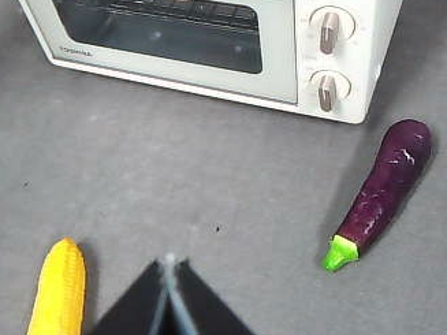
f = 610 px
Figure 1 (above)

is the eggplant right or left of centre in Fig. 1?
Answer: Right.
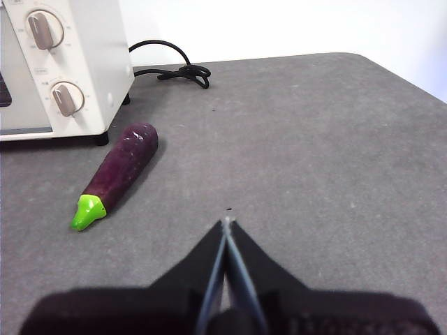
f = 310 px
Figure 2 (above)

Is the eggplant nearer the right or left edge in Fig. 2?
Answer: Left.
